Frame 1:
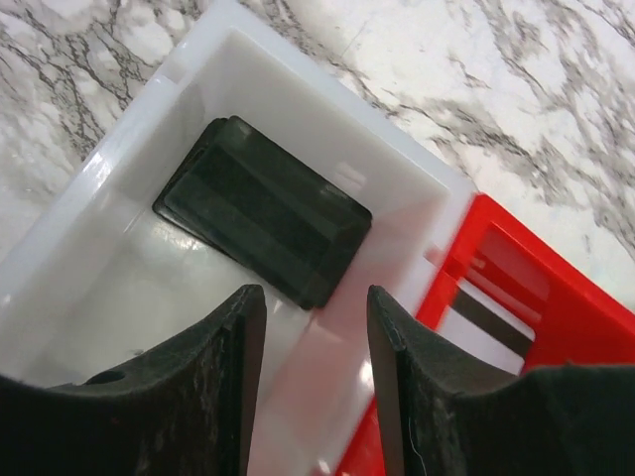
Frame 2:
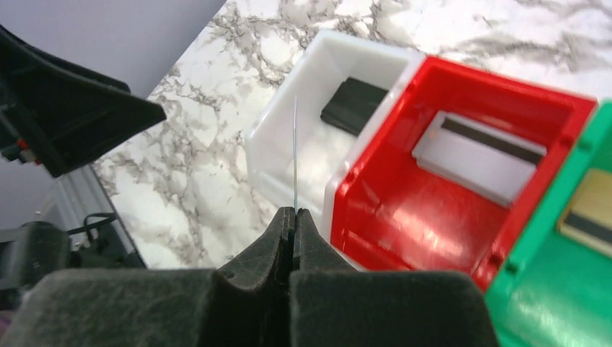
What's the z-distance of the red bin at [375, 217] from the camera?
30.3 centimeters
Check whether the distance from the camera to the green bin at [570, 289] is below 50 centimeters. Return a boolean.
True
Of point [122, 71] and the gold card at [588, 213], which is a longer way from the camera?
Point [122, 71]
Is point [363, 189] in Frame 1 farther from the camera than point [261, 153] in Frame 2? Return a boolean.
False
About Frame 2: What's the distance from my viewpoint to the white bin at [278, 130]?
33.3 centimeters
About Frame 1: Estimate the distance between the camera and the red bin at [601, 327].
19.4 centimeters
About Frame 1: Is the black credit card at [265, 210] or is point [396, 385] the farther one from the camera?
The black credit card at [265, 210]
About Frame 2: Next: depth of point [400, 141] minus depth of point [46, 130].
8.2 centimeters
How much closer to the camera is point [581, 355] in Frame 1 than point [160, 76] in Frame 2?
39.6 centimeters
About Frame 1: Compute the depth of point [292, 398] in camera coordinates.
18.6 centimeters
